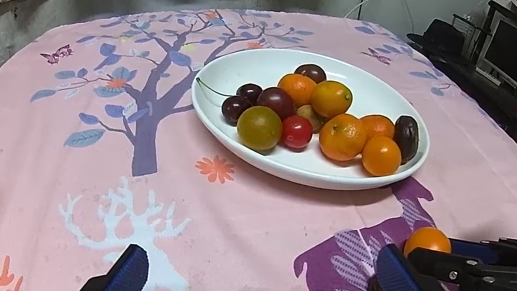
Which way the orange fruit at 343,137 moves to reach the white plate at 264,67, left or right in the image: left.
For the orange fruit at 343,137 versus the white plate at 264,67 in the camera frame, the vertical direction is down.
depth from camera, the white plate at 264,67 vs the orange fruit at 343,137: farther
